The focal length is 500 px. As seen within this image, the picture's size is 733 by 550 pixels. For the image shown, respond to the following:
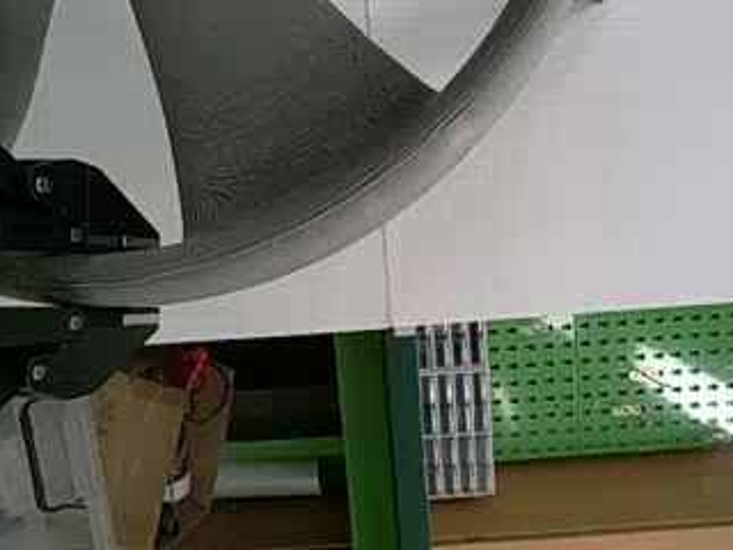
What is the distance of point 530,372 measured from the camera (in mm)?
1355

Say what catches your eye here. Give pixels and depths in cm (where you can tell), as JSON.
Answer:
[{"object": "wheel", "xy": [349, 216], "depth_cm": 12.0}, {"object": "clear bin", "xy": [5, 482]}, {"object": "cardboard box", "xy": [138, 452], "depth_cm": 80.3}]

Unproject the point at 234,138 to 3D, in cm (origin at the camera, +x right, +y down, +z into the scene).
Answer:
(-3.8, -4.0, 14.4)

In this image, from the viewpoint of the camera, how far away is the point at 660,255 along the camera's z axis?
1.493 ft

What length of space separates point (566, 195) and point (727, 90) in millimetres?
163

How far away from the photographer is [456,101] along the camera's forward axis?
4.58 inches

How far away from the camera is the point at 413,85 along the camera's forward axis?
142mm

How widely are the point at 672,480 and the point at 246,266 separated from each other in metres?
1.47

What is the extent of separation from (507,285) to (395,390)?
5.78 inches

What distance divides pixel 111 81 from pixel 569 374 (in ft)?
4.21

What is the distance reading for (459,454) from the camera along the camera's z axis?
1211 millimetres

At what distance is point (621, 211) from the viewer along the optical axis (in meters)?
0.45

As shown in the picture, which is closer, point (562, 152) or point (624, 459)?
point (562, 152)

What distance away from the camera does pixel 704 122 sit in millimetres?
440

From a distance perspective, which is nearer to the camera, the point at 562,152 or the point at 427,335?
the point at 562,152

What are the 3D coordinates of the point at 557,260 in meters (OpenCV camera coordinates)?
(0.175, -0.014, 0.456)

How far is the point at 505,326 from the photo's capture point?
133.4cm
